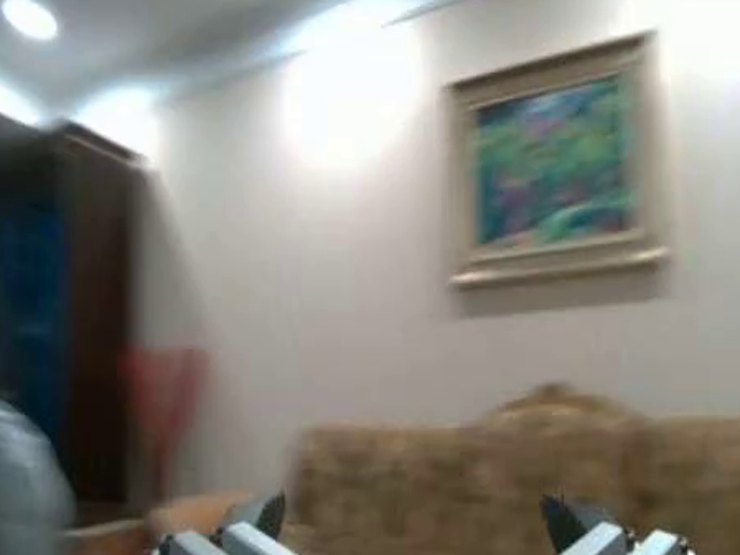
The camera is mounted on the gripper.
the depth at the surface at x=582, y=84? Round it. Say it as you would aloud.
two hundred fourteen centimetres
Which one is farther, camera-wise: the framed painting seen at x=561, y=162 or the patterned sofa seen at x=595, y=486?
the framed painting
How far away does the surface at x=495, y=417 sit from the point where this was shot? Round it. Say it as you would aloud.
one hundred ninety-three centimetres
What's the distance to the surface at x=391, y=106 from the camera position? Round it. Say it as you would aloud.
two hundred fifty-three centimetres
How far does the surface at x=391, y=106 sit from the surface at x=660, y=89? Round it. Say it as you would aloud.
one hundred twelve centimetres
